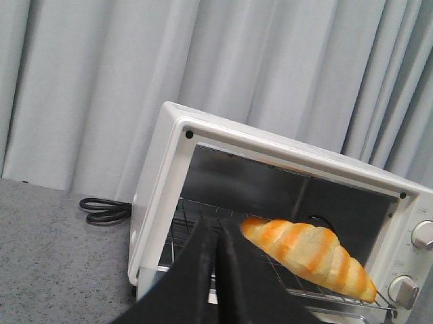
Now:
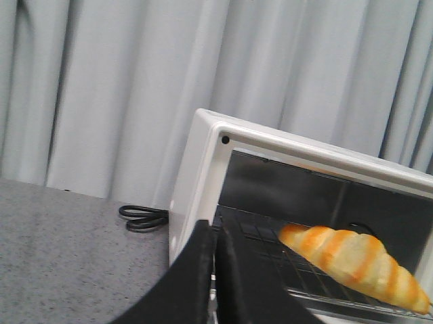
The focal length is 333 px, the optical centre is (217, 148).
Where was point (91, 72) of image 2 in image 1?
[51, 59]
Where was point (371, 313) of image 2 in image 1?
[322, 302]
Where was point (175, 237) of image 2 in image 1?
[135, 231]
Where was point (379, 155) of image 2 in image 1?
[341, 151]
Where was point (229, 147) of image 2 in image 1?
[193, 141]
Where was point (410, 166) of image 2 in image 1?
[370, 161]
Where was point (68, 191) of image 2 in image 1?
[27, 182]
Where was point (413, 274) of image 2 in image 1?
[363, 265]
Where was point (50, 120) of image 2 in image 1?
[7, 108]
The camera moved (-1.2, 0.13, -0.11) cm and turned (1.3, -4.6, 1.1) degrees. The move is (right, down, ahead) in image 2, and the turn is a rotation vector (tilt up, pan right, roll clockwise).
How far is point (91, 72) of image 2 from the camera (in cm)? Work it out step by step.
Same point in image 1: (51, 59)
Lens distortion: small
Without the rotation = (51, 59) rotated by (-1.3, 4.6, -1.1) degrees = (82, 73)
Parallax in x = 82 − 91 = -9 px, too small to triangulate
Depth ≈ 58.5 cm
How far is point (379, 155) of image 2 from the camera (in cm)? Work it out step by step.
Same point in image 1: (341, 151)
Lens distortion: small
Without the rotation = (341, 151) rotated by (-1.3, 4.6, -1.1) degrees = (373, 156)
Parallax in x = 373 − 379 = -6 px, too small to triangulate
Depth ≈ 70.9 cm
